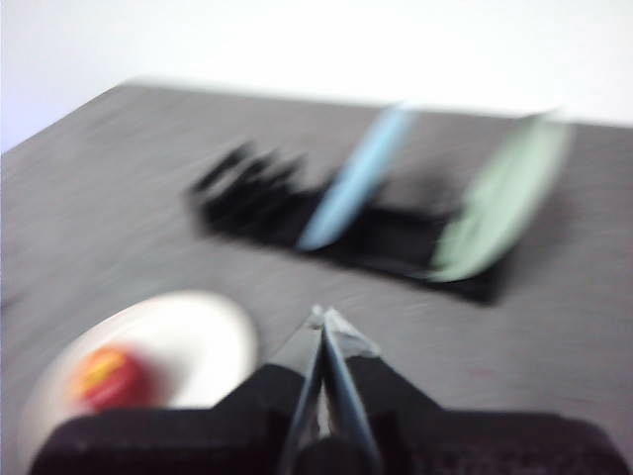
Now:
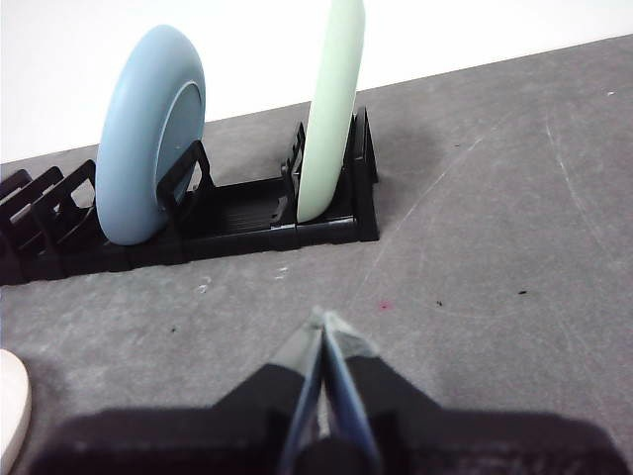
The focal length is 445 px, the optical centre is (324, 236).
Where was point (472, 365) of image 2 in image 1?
hidden
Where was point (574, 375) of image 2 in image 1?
out of view
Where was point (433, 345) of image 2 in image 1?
hidden
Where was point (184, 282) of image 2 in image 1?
[336, 288]
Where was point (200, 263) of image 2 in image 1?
[348, 274]
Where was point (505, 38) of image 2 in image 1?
out of view
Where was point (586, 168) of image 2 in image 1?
out of view
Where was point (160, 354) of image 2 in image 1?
hidden
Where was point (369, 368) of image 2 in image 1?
on the gripper
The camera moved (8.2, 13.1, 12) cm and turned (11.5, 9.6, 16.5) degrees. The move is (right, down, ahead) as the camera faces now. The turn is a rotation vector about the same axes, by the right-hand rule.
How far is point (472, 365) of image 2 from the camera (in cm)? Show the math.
Match in image 1: hidden, so can't triangulate
Estimated depth ≈ 25.3 cm
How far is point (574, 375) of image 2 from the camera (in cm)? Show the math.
Match in image 1: out of view, so can't triangulate
Estimated depth ≈ 23.4 cm
